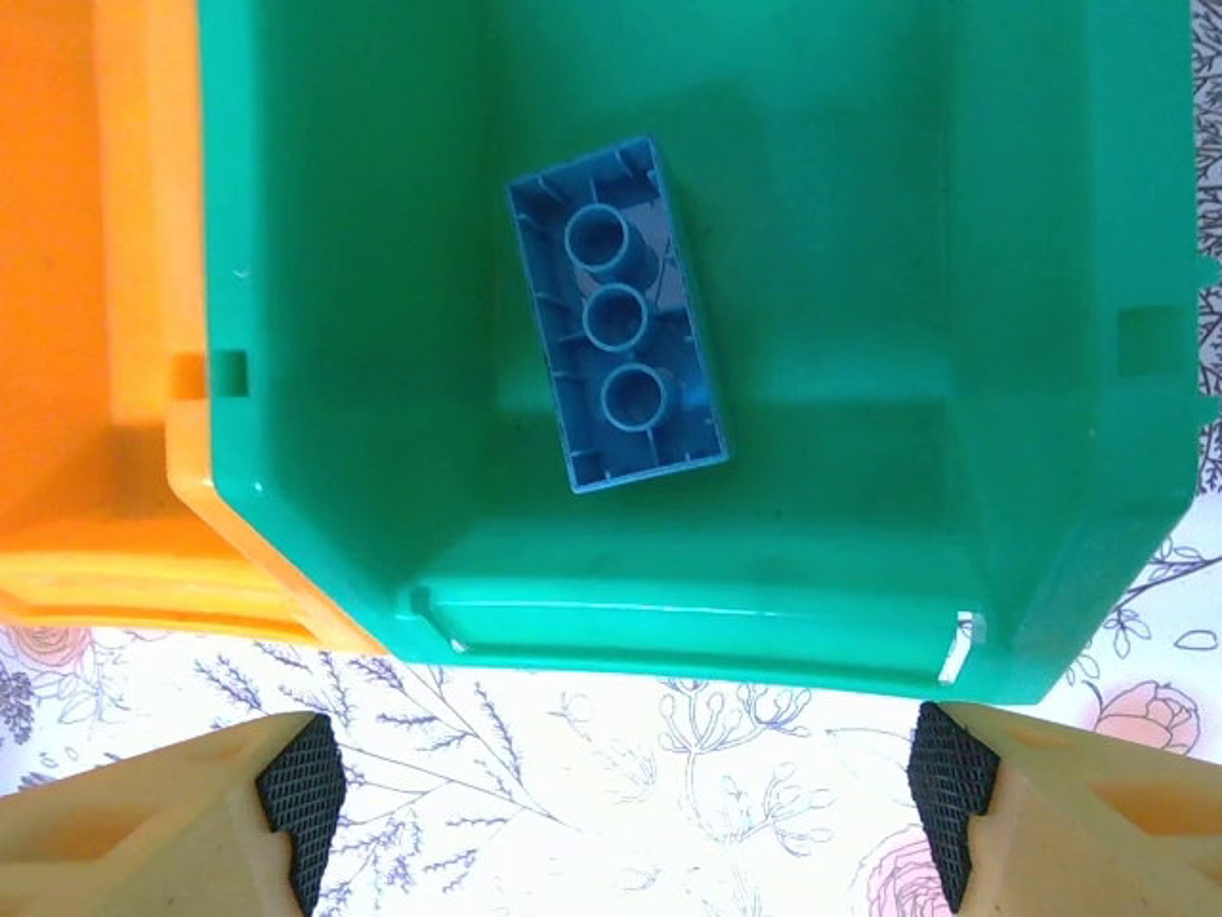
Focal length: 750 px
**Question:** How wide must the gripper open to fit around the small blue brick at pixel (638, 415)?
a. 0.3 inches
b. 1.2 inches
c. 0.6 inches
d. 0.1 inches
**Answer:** b.

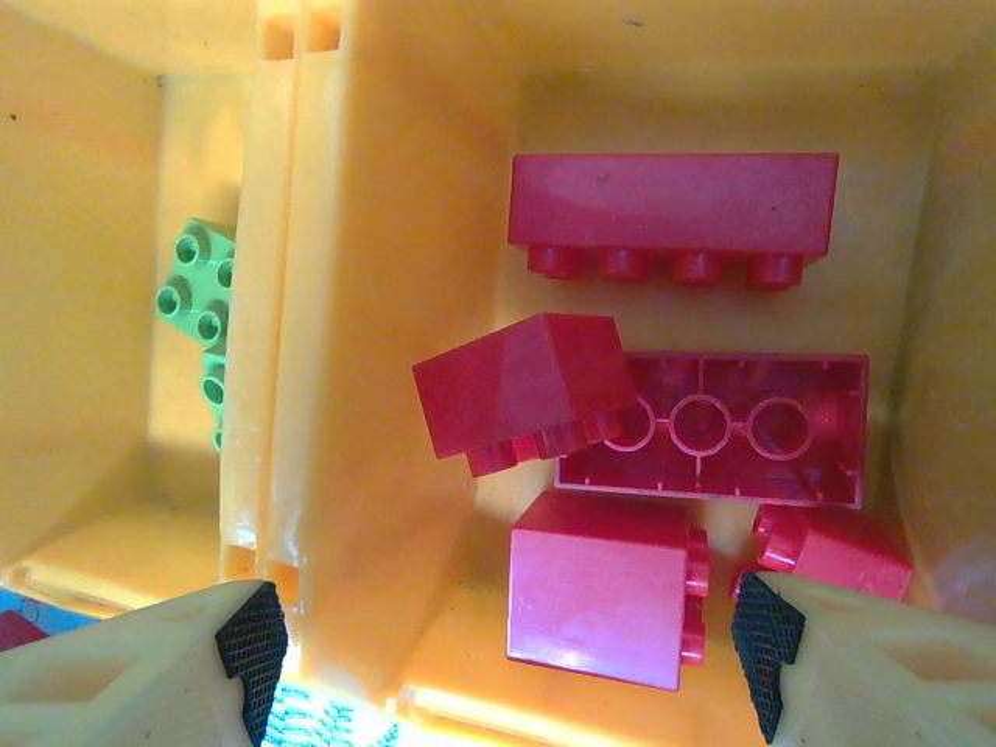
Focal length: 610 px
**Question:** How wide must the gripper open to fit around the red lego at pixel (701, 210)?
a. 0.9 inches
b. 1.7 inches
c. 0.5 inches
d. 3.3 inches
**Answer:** a.

